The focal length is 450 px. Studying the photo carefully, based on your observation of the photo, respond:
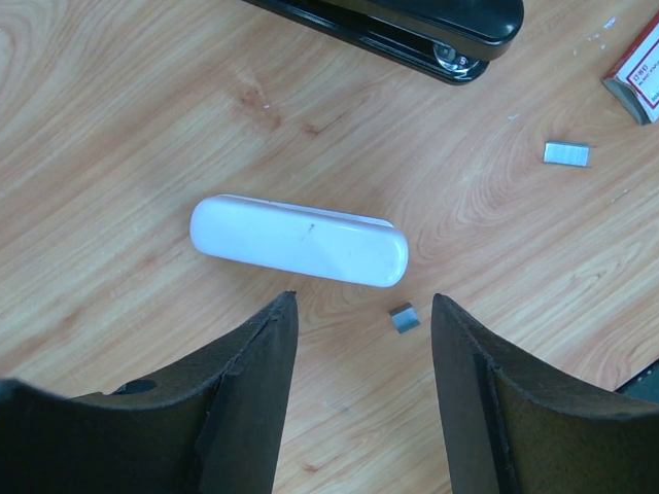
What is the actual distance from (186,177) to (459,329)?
0.613 ft

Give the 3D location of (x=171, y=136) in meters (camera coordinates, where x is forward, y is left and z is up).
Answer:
(0.243, 0.083, 0.059)

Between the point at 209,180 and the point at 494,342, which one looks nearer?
the point at 494,342

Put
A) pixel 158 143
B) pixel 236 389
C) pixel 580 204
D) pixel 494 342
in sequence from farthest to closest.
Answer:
pixel 580 204, pixel 158 143, pixel 494 342, pixel 236 389

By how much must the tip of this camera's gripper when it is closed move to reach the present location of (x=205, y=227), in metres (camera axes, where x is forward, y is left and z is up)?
(0.065, 0.069, 0.028)

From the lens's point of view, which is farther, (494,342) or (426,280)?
(426,280)

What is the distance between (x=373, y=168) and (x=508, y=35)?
0.10 meters

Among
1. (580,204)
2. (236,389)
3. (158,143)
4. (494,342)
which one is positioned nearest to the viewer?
(236,389)

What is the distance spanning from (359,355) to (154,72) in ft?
0.64

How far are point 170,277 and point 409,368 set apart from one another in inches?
5.98

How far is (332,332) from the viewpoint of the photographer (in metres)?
0.27

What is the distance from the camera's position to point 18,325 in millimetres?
255

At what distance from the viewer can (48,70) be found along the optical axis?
234 millimetres

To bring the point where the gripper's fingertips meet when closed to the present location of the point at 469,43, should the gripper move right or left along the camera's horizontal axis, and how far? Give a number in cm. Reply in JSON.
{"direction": "right", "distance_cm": 5.0}

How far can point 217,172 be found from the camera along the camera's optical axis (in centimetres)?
24.8

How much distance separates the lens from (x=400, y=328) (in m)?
0.27

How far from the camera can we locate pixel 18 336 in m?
0.26

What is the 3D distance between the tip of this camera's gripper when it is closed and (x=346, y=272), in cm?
6.0

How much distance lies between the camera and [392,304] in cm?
26.7

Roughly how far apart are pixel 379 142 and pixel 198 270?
12.5 cm

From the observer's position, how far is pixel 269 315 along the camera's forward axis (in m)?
0.12

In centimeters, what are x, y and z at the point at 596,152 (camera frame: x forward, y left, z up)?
(25.9, -16.4, 5.8)

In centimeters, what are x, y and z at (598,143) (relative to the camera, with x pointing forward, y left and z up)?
(25.9, -16.5, 6.4)

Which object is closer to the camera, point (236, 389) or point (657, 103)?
point (236, 389)

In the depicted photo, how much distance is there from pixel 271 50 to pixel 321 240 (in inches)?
4.28

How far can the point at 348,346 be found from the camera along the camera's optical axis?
0.27 meters

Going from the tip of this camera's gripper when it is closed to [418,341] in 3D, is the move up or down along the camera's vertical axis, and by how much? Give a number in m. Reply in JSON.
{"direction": "down", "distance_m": 0.040}
